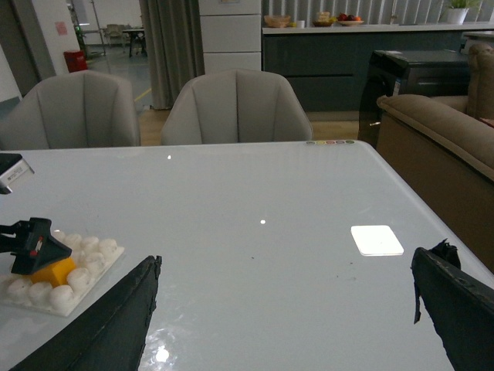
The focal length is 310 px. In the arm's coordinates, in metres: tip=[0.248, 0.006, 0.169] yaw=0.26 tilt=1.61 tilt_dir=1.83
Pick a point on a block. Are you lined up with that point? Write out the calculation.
Block: pixel (53, 272)
Where the gripper would land, going straight down: below the picture
Offset right in the picture ≈ -0.262 m
Offset up in the picture ≈ 0.217 m
Picture right, in the arm's axes = (cos(yaw), sin(yaw)) = (cos(0.26), sin(0.26)) = (0.966, 0.257)
Picture up, in the arm's axes = (-sin(yaw), cos(yaw)) = (-0.257, 0.966)
Move = offset right × picture right + offset up × picture up = -0.262 × (0.966, 0.257) + 0.217 × (-0.257, 0.966) = (-0.309, 0.142) m
Target = tip + move = (0.248, 0.006) + (-0.309, 0.142) = (-0.061, 0.148) m
Length of the move = √((-0.309)² + 0.142²) = 0.340 m
Lined up (within 0.02 m)? 0.340 ≥ 0.02, so no
